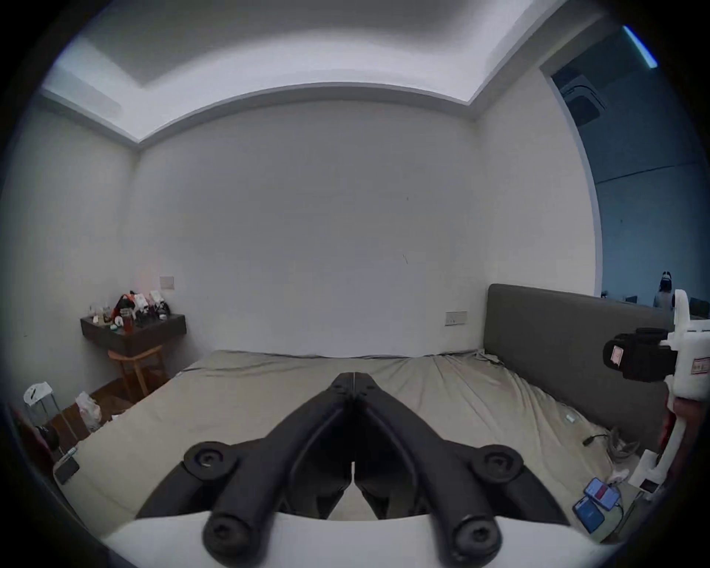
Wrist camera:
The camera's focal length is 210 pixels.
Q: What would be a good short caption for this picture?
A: Robot gripper facing a bed in a plain bedroom
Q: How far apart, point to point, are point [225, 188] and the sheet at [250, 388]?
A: 1.31 meters.
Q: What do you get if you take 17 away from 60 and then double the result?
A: You get 86, since 60 minus 17 is 43 and twice 43 is 86.
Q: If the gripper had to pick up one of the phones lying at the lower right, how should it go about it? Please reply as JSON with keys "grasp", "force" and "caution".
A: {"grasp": "close the fingers on two opposite side edges", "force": "gentle but firm", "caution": "avoid pressing on the screen and watch for nearby cables"}
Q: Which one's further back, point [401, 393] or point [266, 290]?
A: Point [266, 290].
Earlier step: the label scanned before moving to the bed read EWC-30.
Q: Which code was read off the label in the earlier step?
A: EWC-30
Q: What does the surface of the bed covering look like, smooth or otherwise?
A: Plain, with wrinkles and creases
